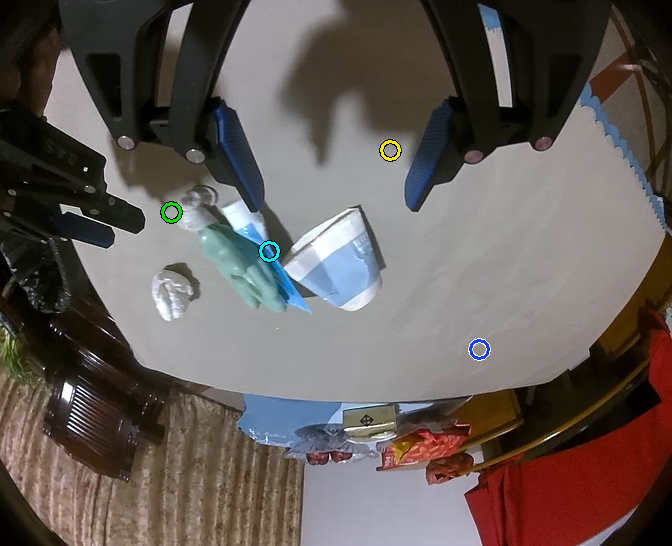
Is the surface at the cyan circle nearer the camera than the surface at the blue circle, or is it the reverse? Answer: the surface at the cyan circle
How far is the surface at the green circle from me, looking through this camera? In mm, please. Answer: 214 mm
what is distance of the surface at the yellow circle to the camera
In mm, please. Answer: 186 mm
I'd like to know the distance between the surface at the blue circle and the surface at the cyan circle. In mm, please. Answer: 383 mm
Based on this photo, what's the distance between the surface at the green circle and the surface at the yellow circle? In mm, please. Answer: 210 mm
